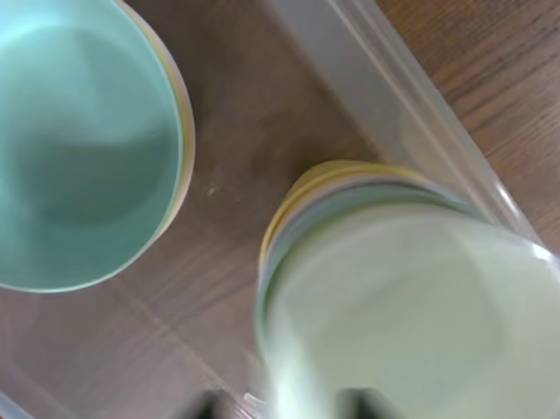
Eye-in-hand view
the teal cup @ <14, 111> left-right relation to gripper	left
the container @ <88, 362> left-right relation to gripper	left
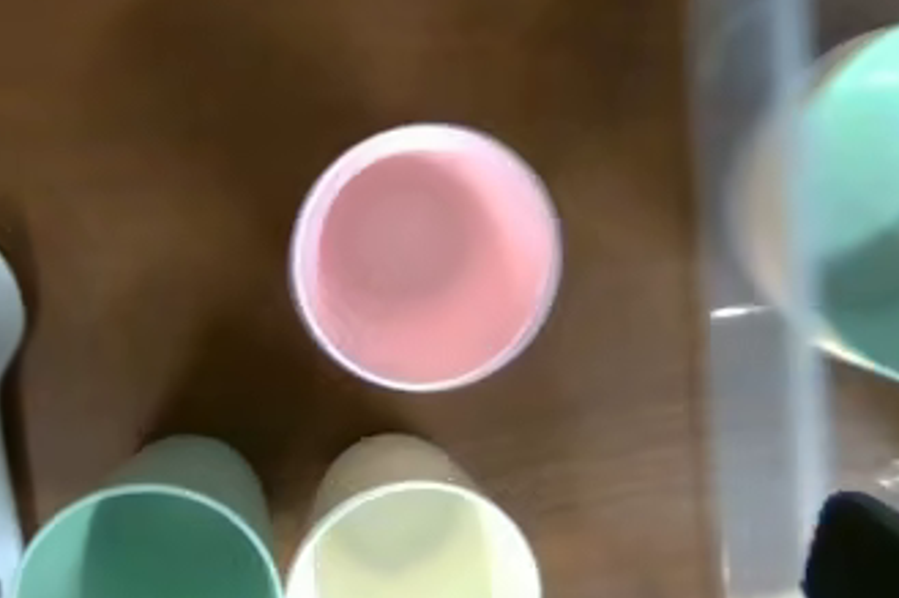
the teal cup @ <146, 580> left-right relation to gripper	left
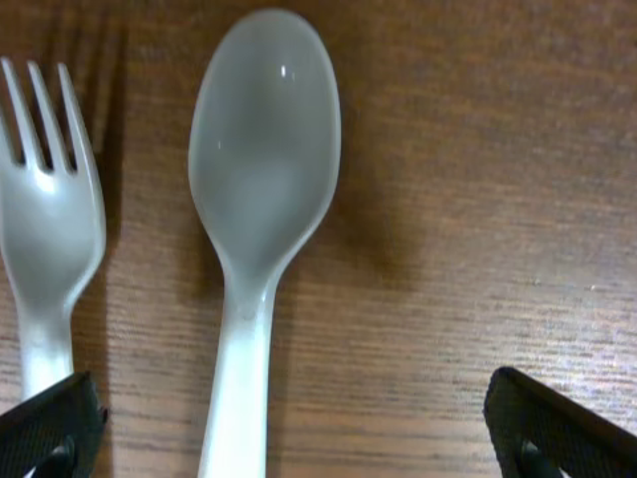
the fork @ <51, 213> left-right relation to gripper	left
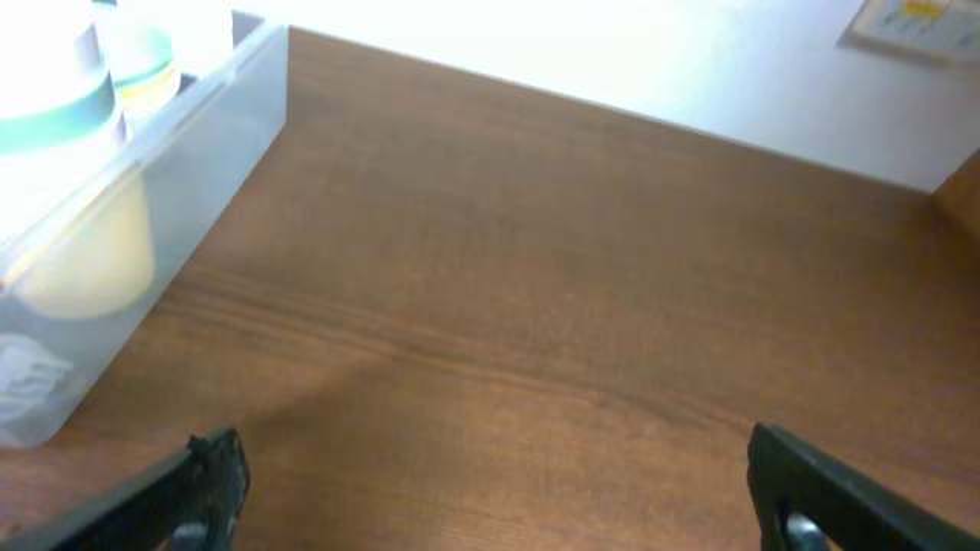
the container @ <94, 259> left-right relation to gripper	left
